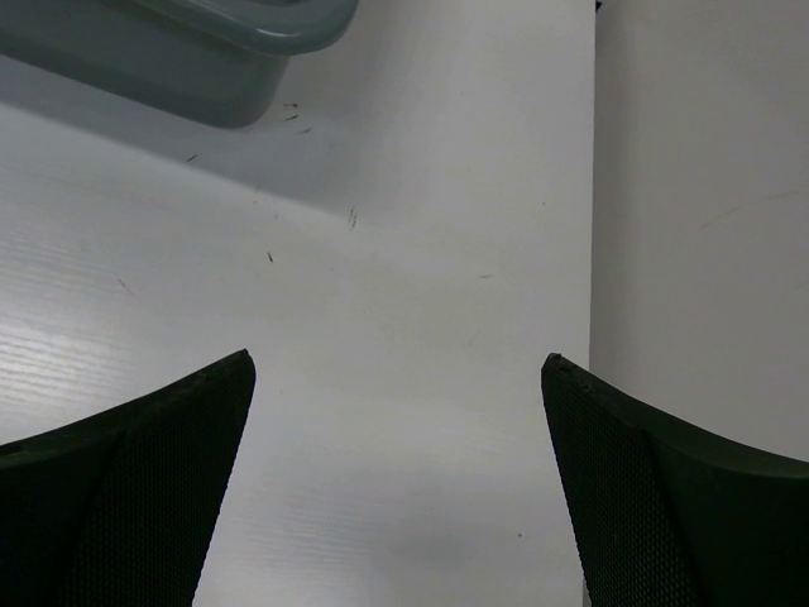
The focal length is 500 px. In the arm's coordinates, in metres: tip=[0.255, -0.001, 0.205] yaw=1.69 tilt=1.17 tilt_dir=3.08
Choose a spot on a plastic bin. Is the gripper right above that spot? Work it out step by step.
Plastic bin: at (200, 60)
Going straight down, the gripper lands at: (292, 400)
Offset right in the image ≈ -0.076 m
Offset up in the image ≈ 0.176 m
Image right, in the arm's axes = (cos(yaw), sin(yaw)) = (cos(1.69), sin(1.69)) = (-0.119, 0.993)
Image up, in the arm's axes = (-sin(yaw), cos(yaw)) = (-0.993, -0.119)
Move = offset right * image right + offset up * image up = -0.076 * (-0.119, 0.993) + 0.176 * (-0.993, -0.119) = (-0.166, -0.096) m
Goal = tip + move = (0.255, -0.001) + (-0.166, -0.096) = (0.089, -0.097) m
Distance to move = sqrt((-0.166)^2 + (-0.096)^2) = 0.192 m
Lined up (within 0.02 m)? 0.192 >= 0.02, so no
